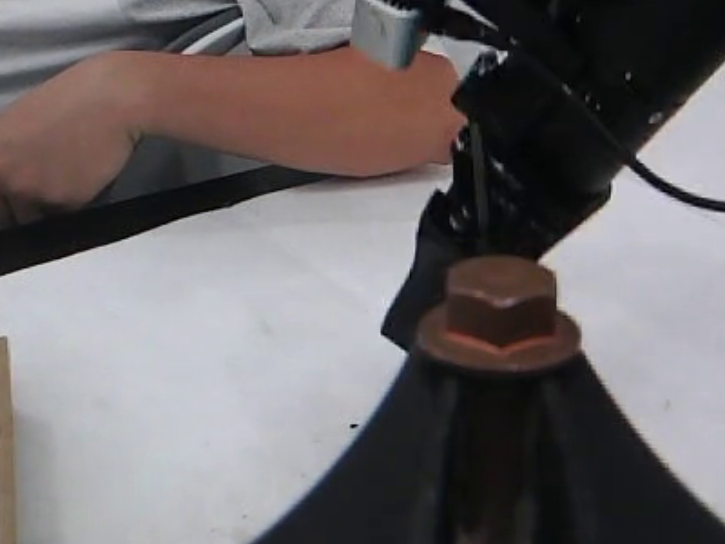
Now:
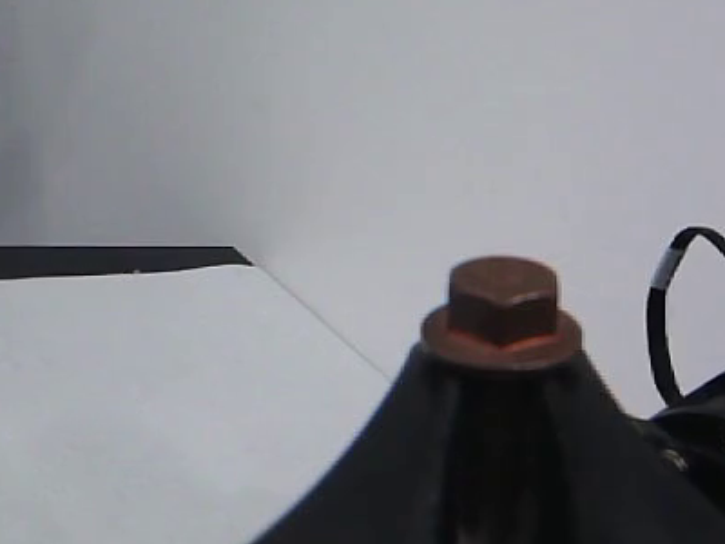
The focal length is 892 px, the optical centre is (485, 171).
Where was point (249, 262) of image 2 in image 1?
hidden
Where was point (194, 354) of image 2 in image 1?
hidden
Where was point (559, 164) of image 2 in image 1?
out of view
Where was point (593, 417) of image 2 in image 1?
on the gripper
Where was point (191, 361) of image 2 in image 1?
hidden
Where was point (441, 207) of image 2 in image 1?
hidden
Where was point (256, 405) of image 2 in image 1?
hidden
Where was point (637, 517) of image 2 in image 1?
on the gripper
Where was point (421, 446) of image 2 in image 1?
on the gripper
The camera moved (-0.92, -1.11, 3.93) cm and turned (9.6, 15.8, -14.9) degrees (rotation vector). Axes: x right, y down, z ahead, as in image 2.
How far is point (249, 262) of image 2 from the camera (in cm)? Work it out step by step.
Match in image 1: hidden, so can't triangulate
Estimated depth ≈ 86.6 cm
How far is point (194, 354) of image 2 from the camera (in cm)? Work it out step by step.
Match in image 1: hidden, so can't triangulate
Estimated depth ≈ 67.6 cm
